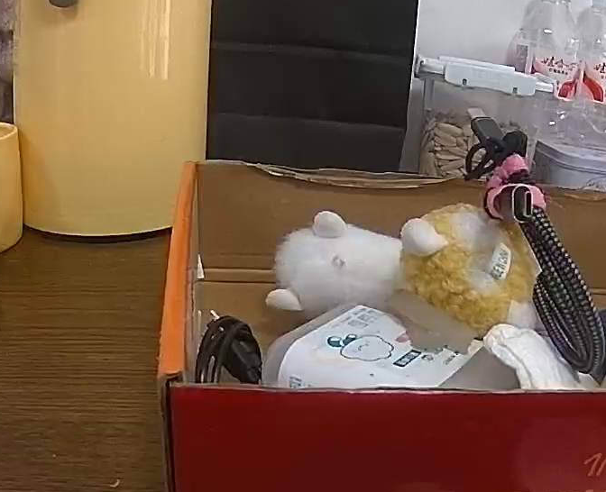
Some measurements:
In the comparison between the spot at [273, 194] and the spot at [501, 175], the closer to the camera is the spot at [501, 175].
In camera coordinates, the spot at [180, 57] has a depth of 17.2 in.
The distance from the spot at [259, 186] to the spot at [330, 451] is 8.9 in.
